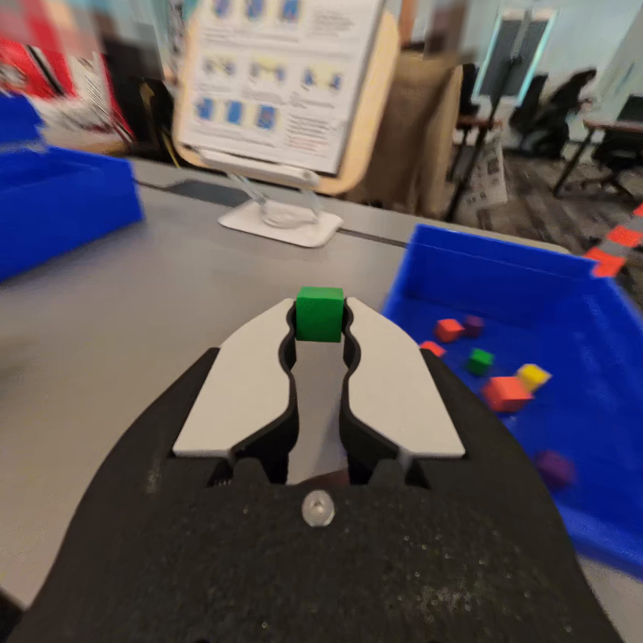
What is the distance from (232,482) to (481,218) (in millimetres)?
3182

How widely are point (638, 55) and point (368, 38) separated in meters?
6.73

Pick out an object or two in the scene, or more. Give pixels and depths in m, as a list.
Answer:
- small green cube (319, 314): 0.118 m

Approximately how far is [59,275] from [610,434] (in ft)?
2.17

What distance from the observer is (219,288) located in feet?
1.30

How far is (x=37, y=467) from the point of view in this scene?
21.5 cm

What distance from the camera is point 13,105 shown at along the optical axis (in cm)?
69.7

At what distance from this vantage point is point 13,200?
35.2cm

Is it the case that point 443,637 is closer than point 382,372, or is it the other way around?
point 443,637

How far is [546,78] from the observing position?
13.590ft

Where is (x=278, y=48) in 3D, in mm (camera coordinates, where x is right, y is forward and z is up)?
(-63, 395, 400)

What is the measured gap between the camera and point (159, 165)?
0.82 metres

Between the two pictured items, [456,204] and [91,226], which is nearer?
[91,226]

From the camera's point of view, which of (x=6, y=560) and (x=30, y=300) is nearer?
(x=6, y=560)

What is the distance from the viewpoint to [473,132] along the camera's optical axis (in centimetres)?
377.9

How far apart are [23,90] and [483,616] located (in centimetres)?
165.2

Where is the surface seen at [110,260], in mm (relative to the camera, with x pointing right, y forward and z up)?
(-338, 432, 98)

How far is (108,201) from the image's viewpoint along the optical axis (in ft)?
1.54
